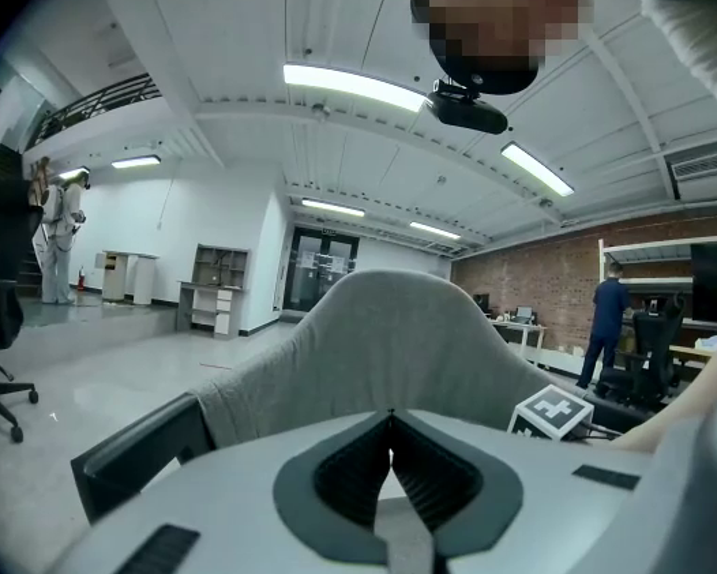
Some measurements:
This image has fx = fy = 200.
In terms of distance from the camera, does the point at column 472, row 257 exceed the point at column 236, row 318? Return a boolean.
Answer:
True
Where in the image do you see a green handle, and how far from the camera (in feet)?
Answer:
Not found.
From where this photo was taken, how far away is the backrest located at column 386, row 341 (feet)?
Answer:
1 ft.
